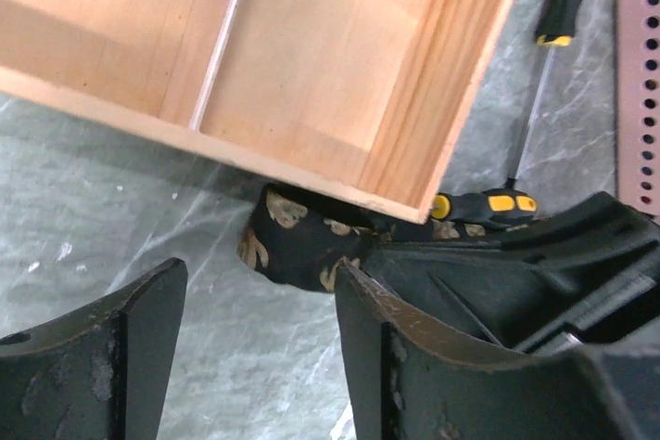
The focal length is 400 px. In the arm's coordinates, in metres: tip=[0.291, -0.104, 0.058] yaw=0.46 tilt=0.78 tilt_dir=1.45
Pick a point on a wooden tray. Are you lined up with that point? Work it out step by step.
Wooden tray: pixel (312, 87)
Going straight down, the gripper lands at: (214, 233)
Gap right in the image ≈ 0.048 m
Gap up in the image ≈ 0.067 m
Image right, in the arm's axes = (cos(yaw), sin(yaw)) = (cos(0.46), sin(0.46)) = (0.896, 0.444)
Image up, in the arm's axes = (-sin(yaw), cos(yaw)) = (-0.444, 0.896)
Move = gap right × image right + gap up × image up = 0.048 × (0.896, 0.444) + 0.067 × (-0.444, 0.896) = (0.013, 0.081) m
New position = tip + move = (0.291, -0.104) + (0.013, 0.081) = (0.304, -0.023) m
Length of the move = √(0.013² + 0.081²) = 0.082 m
Lined up (within 0.02 m)? 0.082 ≥ 0.02, so no
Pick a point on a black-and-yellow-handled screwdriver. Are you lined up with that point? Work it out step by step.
Black-and-yellow-handled screwdriver: pixel (498, 208)
Going straight down, the gripper lands at: (214, 233)
Gap right in the image ≈ 0.177 m
Gap up in the image ≈ -0.002 m
Image right, in the arm's axes = (cos(yaw), sin(yaw)) = (cos(0.46), sin(0.46)) = (0.896, 0.444)
Image up, in the arm's axes = (-sin(yaw), cos(yaw)) = (-0.444, 0.896)
Move = gap right × image right + gap up × image up = 0.177 × (0.896, 0.444) + (-0.002) × (-0.444, 0.896) = (0.159, 0.077) m
New position = tip + move = (0.291, -0.104) + (0.159, 0.077) = (0.450, -0.027) m
Length of the move = √(0.159² + 0.077²) = 0.177 m
Lined up (within 0.02 m)? 0.177 ≥ 0.02, so no
